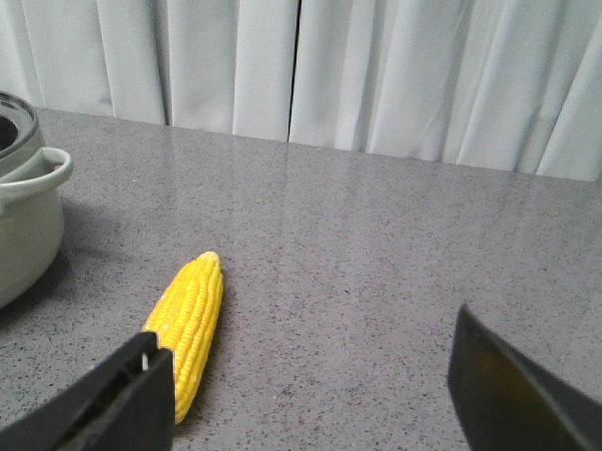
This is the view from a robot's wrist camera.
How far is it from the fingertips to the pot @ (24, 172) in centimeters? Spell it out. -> Thirty-four centimetres
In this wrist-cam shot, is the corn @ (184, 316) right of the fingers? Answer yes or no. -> No
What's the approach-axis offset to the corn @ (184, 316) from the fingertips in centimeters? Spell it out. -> Twenty-one centimetres
